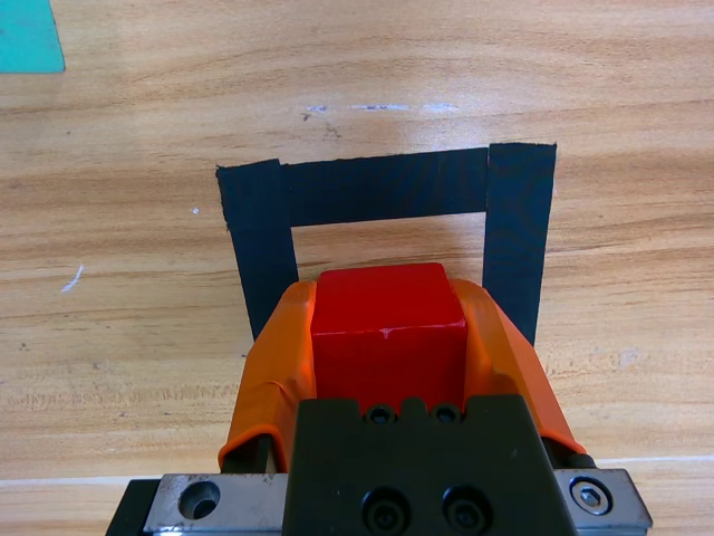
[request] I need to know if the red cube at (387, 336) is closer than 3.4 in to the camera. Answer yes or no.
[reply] no
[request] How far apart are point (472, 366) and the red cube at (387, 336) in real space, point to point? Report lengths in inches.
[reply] roughly 0.9 in
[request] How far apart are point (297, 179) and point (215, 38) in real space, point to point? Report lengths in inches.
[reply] roughly 1.7 in
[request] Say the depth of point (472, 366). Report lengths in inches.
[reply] roughly 4.3 in
